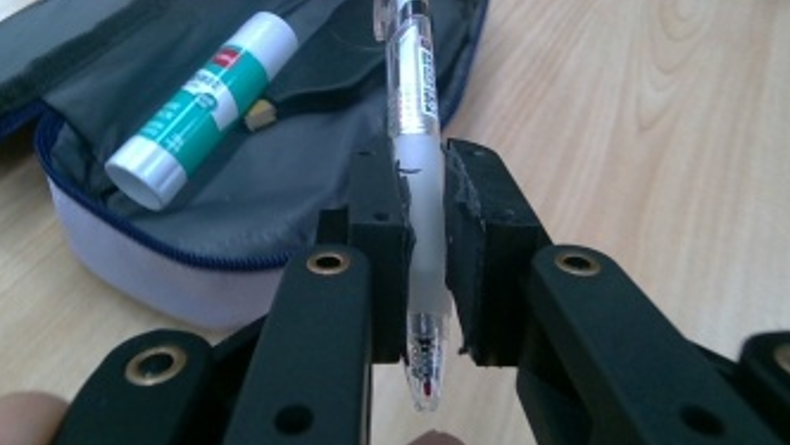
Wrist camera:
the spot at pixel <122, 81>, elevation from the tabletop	28 mm
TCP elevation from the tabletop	84 mm
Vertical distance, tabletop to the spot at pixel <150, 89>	19 mm
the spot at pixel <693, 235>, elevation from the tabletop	0 mm
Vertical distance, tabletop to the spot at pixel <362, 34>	23 mm
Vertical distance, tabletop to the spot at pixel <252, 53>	31 mm
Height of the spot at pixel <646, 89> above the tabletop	0 mm
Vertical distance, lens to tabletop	173 mm
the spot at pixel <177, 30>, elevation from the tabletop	31 mm
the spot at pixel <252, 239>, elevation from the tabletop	19 mm
